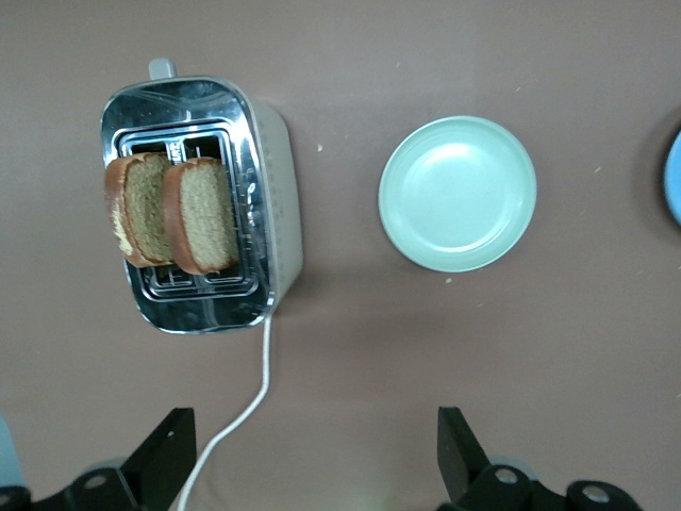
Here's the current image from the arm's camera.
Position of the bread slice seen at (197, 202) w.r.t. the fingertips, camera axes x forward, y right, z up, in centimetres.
(20.6, -12.2, 11.4)
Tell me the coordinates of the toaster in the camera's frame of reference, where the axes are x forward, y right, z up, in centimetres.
(37.7, -14.8, 13.1)
